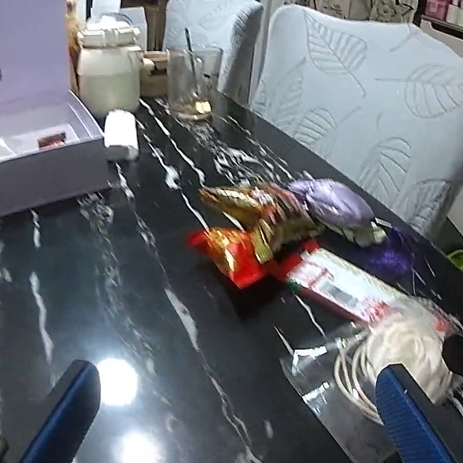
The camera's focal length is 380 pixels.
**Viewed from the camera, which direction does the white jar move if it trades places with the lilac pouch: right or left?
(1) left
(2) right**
(2) right

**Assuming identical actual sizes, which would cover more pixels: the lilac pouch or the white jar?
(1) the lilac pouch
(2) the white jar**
(1) the lilac pouch

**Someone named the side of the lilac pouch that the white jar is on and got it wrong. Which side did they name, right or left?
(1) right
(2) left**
(1) right

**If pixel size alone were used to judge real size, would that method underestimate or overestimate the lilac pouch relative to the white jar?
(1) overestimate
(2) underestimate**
(1) overestimate

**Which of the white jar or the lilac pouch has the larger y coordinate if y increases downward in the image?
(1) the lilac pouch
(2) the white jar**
(1) the lilac pouch

